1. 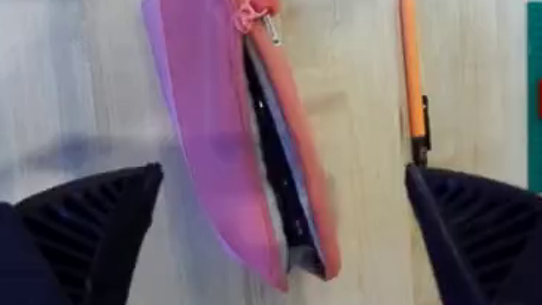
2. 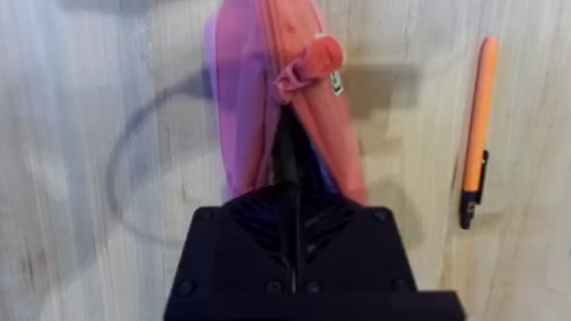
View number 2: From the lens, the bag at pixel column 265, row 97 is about one hundred eighty millimetres away.
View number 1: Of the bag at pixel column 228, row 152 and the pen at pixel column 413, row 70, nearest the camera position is the bag.
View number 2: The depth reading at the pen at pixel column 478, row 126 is two hundred sixty-four millimetres.
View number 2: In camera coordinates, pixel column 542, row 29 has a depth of two hundred fifty-three millimetres.
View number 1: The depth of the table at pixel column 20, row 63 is three hundred fifty-eight millimetres.
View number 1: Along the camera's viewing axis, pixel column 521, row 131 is four hundred fifty-three millimetres out.
